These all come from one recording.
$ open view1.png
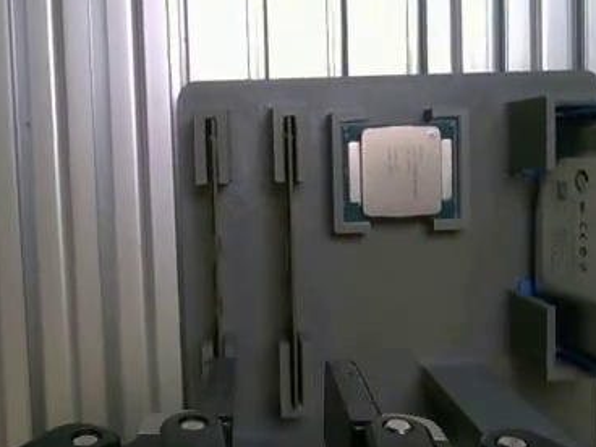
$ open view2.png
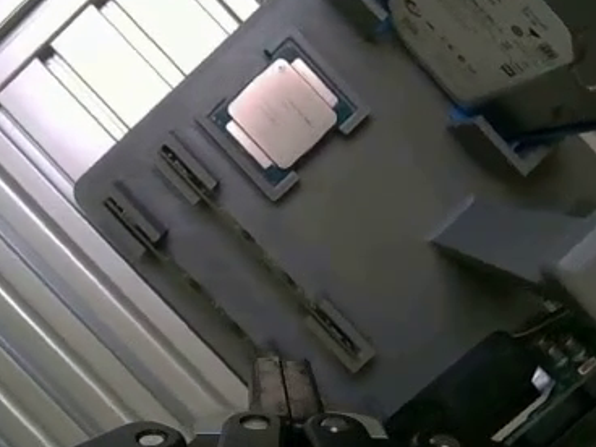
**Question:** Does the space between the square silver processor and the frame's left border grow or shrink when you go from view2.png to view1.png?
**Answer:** Grow.

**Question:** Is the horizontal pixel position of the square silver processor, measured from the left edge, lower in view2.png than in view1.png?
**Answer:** Yes.

